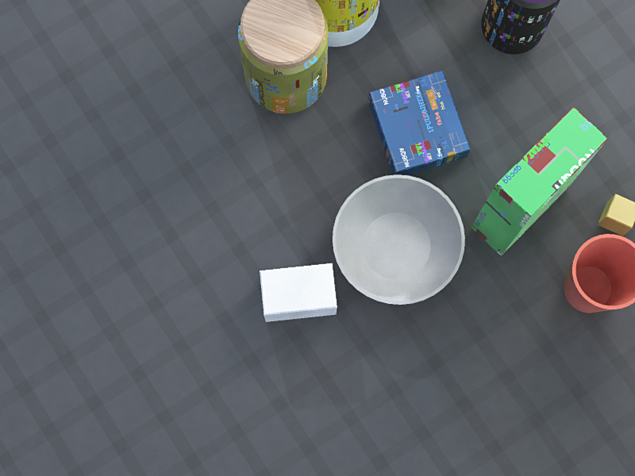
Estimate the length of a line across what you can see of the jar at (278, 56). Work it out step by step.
True span ≈ 7.6 cm
Opposite edges: (241, 56), (326, 56)
Apparent span = 326 - 241 = 85 px
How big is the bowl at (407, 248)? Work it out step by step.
True span ≈ 12.2 cm
Opposite edges: (352, 193), (445, 285)
Apparent span = √((445 - 352)² + (285 - 193)²) = 131 px
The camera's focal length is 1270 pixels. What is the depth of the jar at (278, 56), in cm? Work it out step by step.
Distance from the camera = focal length · true span / apparent span = 1270 · 7.6 / 85 = 113.6 cm
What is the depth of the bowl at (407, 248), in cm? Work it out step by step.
Distance from the camera = focal length · true span / apparent span = 1270 · 12.2 / 131 = 118.3 cm
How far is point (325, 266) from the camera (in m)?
1.165
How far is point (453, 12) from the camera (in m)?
1.266
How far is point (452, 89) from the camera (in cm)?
125.0
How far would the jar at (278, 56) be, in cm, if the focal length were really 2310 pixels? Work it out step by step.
Distance from the camera = focal length · true span / apparent span = 2310 · 7.6 / 85 = 206.5 cm
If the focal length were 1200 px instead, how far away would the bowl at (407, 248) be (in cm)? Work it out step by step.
Distance from the camera = focal length · true span / apparent span = 1200 · 12.2 / 131 = 111.8 cm
